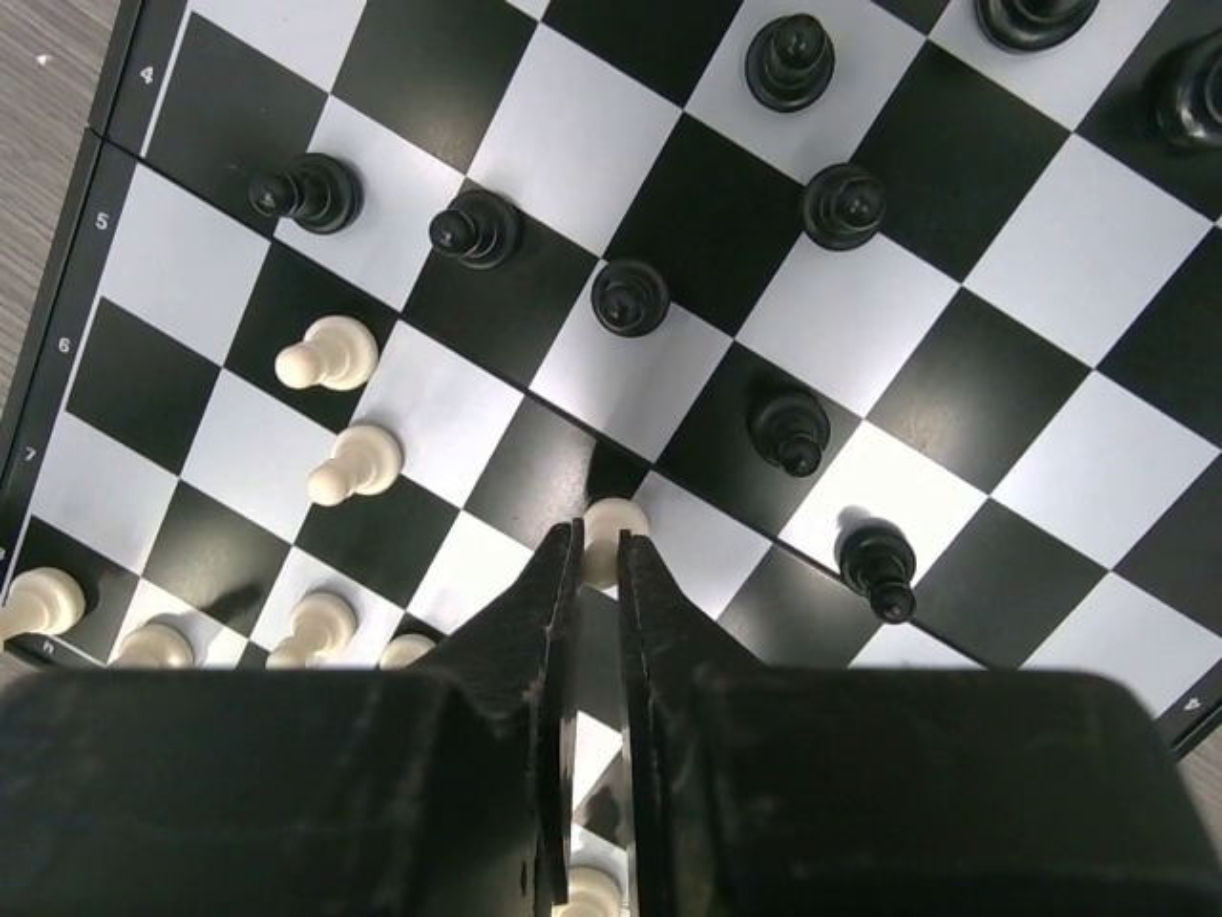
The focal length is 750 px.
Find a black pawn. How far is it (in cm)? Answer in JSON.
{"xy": [842, 199], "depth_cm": 12.1}
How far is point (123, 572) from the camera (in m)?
0.187
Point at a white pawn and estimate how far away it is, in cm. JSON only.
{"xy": [337, 354], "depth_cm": 15.2}
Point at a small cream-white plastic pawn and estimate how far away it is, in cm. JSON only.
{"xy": [319, 619], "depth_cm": 17.5}
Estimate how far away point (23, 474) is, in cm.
18.3
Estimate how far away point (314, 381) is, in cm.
14.5
